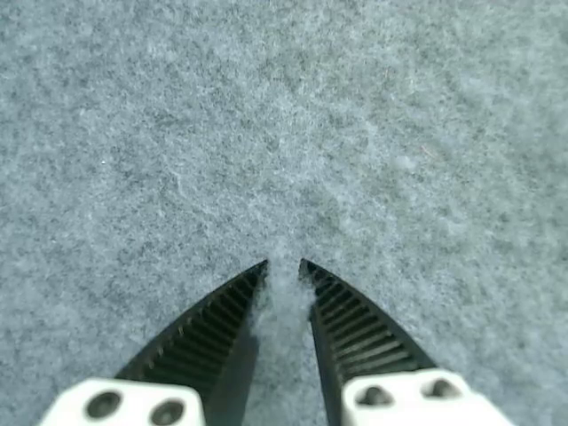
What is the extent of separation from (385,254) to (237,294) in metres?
0.050

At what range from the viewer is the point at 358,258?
0.130 meters

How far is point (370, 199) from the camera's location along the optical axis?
0.431ft

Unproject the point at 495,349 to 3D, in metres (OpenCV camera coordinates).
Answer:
(0.067, 0.043, 0.127)

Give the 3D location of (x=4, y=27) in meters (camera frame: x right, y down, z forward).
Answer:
(-0.099, -0.065, 0.140)

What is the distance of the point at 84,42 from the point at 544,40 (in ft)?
0.513

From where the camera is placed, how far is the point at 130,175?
135mm

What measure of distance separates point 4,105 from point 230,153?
80mm

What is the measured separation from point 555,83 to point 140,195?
0.143m

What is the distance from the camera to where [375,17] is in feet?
0.448

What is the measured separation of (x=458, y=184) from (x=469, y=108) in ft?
0.084

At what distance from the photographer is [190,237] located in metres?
0.133

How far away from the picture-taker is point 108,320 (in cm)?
13.1

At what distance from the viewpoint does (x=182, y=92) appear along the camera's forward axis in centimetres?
13.6

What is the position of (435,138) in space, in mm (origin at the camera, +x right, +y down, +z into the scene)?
(50, -24, 133)

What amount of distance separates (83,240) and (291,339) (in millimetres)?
76

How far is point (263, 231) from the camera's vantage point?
5.19 inches

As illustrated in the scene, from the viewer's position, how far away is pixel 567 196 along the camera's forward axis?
5.12 inches
